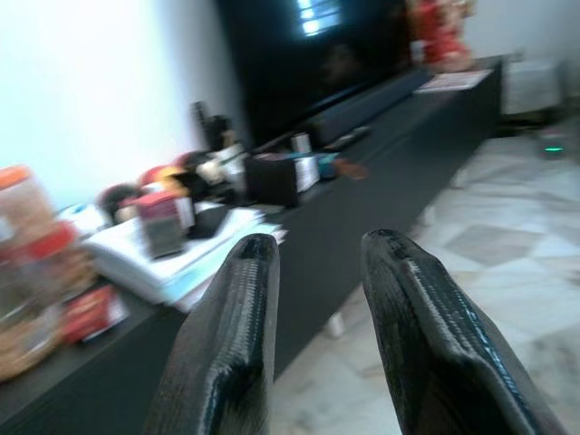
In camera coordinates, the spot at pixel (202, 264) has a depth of 59 centimetres.
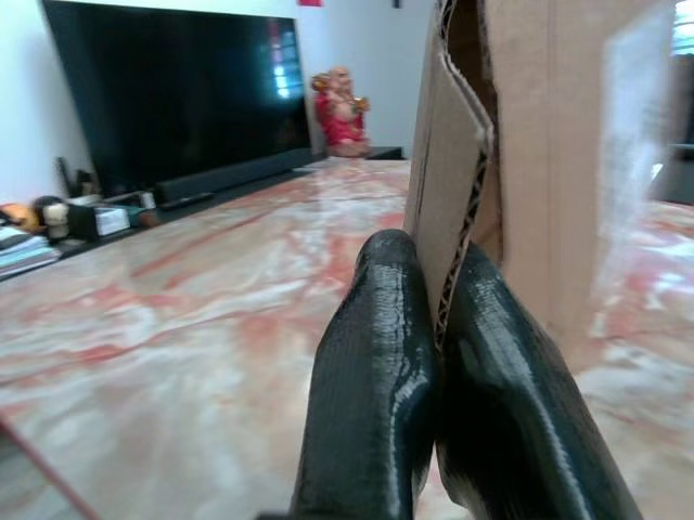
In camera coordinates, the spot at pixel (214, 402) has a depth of 28 centimetres.
